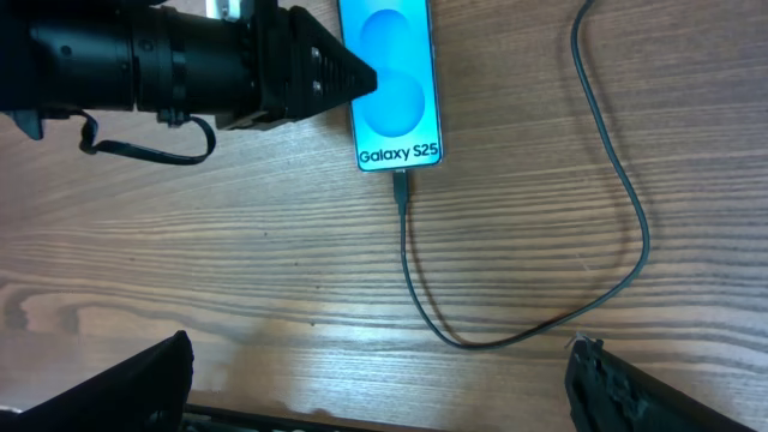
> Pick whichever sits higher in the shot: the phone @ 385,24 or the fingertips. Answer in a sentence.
The phone @ 385,24 is higher in the shot.
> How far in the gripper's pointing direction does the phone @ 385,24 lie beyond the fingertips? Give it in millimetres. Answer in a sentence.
The axial distance from the jaws to the phone @ 385,24 is 259 mm.
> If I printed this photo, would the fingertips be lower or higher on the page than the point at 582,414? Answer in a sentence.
In the photo, the fingertips appear higher than the point at 582,414.
